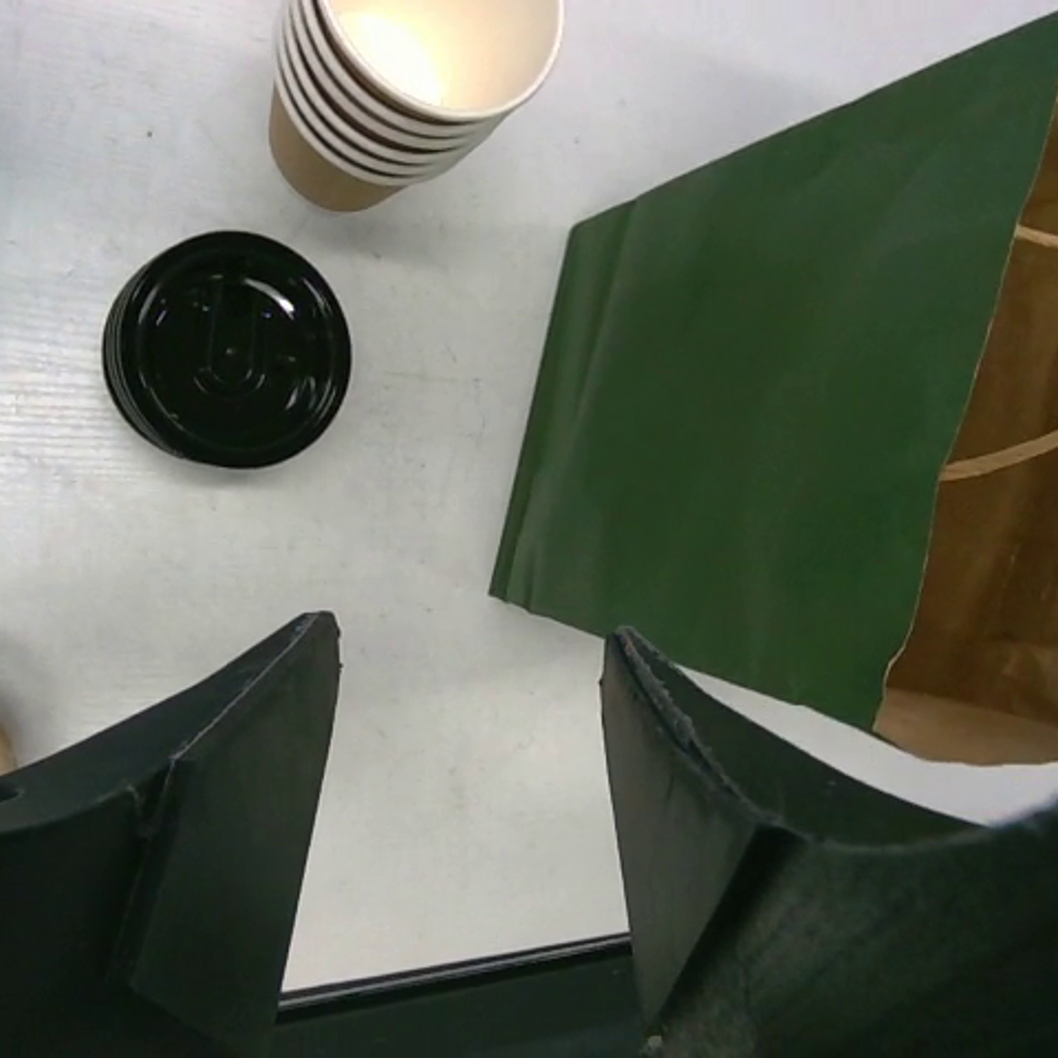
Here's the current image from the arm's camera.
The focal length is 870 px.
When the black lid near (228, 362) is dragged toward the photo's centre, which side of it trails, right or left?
left
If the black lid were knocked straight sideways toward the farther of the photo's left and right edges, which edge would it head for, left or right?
right
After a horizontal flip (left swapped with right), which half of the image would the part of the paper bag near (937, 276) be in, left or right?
left
